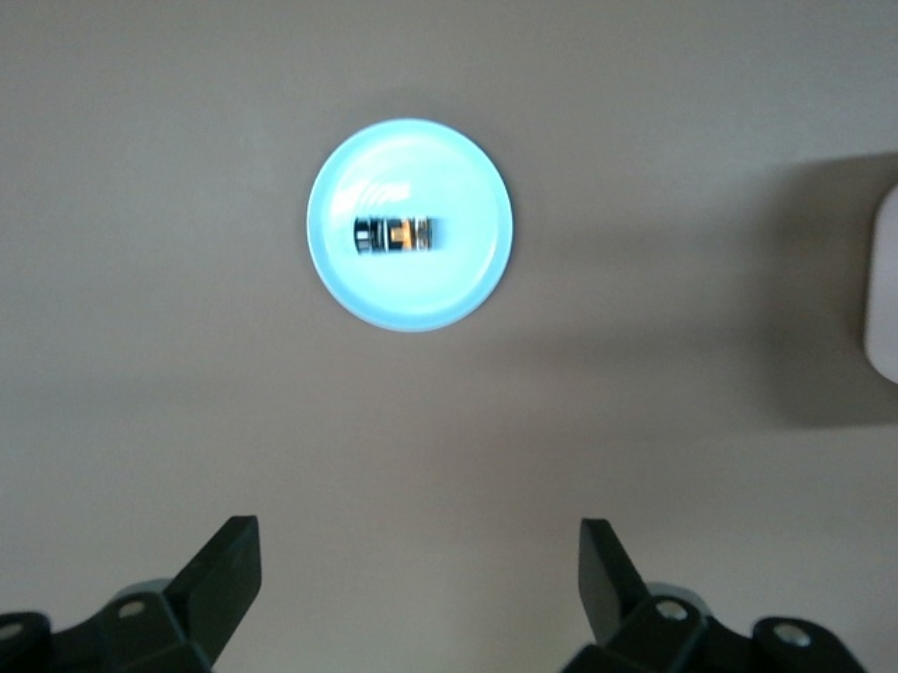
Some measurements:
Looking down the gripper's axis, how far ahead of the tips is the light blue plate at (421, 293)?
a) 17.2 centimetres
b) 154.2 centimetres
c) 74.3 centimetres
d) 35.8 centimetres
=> d
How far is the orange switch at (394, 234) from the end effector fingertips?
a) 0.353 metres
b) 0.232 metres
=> a
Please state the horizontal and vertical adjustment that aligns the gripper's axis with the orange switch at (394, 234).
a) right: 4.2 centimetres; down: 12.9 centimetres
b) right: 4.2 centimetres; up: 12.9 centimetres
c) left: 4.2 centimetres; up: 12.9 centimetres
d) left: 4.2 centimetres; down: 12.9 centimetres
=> c
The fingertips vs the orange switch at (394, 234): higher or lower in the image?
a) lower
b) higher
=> a
